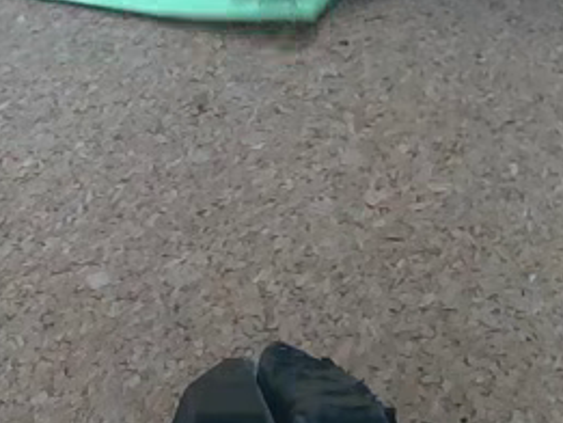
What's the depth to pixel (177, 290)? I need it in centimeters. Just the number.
11.8
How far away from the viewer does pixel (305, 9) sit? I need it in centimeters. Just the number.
16.2
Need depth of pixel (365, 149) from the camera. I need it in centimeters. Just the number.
13.7
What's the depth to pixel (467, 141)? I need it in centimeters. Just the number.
13.7
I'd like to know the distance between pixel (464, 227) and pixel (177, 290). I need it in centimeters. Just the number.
4.2
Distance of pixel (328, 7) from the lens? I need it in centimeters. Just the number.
16.8
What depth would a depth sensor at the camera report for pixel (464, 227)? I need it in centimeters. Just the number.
12.4
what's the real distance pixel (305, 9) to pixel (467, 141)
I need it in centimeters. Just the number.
4.4
